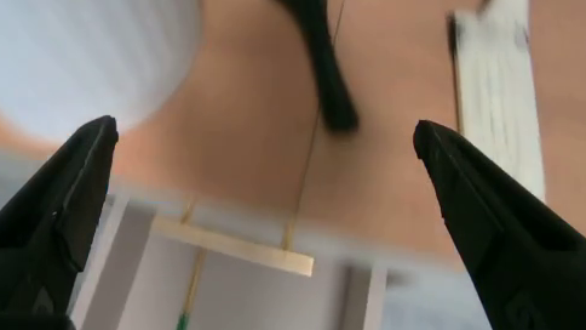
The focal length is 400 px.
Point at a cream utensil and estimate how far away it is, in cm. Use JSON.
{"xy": [501, 56], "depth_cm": 29.8}
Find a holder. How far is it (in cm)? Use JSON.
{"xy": [11, 20], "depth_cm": 16.7}
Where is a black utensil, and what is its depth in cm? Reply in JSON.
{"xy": [314, 44], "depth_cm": 29.8}
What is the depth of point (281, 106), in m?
0.29
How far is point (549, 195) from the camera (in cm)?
26.4
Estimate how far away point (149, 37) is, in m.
0.23
